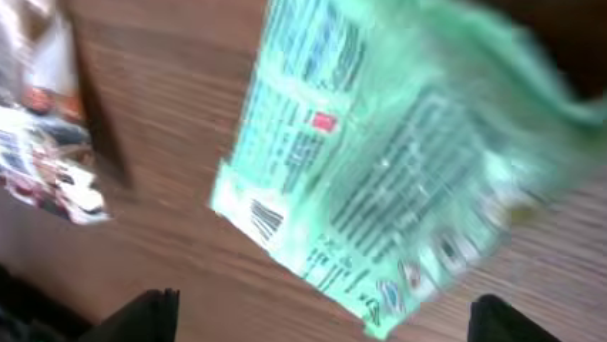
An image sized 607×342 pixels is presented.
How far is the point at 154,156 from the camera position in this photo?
0.662 feet

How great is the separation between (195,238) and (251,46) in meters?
0.117

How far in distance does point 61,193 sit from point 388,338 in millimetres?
158

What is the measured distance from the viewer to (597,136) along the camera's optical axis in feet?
0.244

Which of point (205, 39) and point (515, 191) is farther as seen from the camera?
point (205, 39)

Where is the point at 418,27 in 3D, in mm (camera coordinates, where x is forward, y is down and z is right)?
(82, -26, 21)

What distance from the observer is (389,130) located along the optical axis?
0.323 feet

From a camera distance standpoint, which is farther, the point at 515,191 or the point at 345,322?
the point at 345,322

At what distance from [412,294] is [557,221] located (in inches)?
1.67

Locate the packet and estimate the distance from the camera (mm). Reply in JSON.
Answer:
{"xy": [401, 163], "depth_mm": 102}

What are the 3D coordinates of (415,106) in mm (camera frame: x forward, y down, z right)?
(90, -13, 22)

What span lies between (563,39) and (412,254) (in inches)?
2.37

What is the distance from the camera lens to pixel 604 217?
0.359ft

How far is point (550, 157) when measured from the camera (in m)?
0.079

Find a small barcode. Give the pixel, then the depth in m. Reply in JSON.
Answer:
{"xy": [261, 223], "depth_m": 0.156}

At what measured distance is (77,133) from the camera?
0.196 metres

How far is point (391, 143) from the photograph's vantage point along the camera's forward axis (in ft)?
0.329

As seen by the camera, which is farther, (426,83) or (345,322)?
(345,322)

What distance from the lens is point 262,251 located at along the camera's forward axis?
199 millimetres
